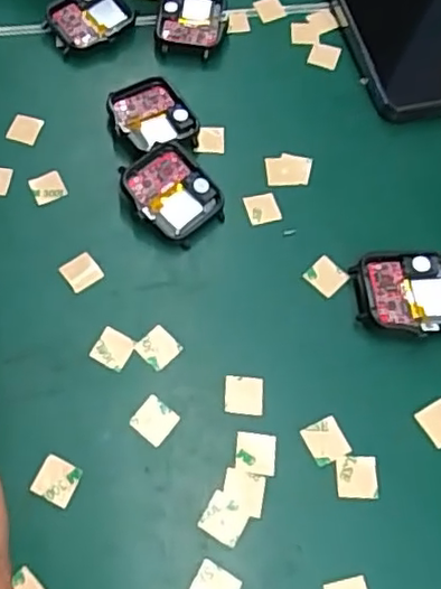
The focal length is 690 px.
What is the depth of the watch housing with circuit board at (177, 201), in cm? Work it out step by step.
Edge pixels: (142, 155), (199, 232)
Real size ≈ 4.5 cm
Size in the image = √((199 − 142)² + (232 − 155)²) = 96 px
Depth = focal length × real size ÷ size in the image = 690 × 4.5 ÷ 96 = 32.3 cm
